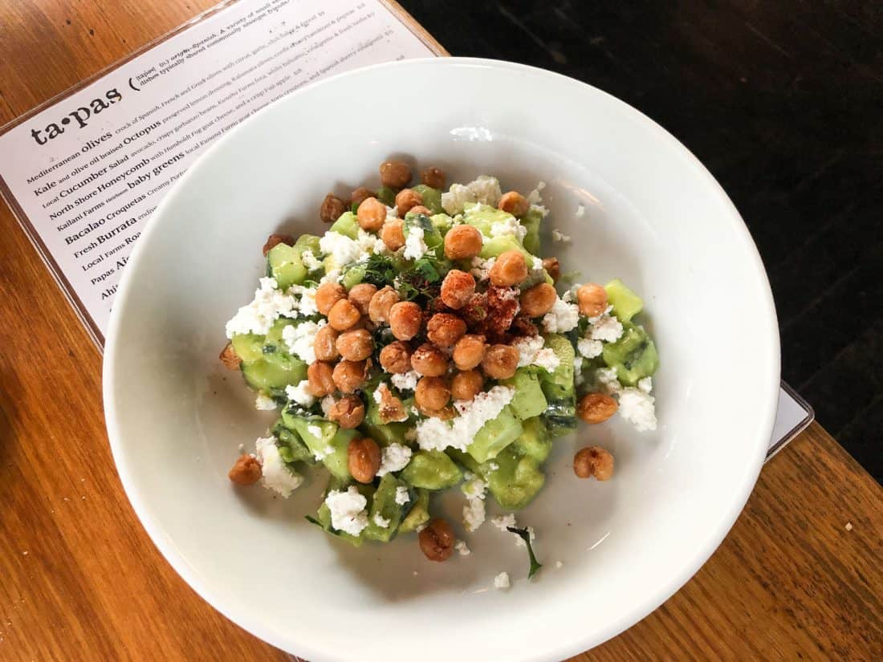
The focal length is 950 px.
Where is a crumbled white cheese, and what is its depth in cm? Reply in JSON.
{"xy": [464, 421], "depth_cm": 26.3}
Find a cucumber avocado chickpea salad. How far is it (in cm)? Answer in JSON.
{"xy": [429, 359], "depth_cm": 26.1}
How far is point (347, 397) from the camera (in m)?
0.272
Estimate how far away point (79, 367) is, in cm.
30.6
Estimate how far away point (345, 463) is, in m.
0.273
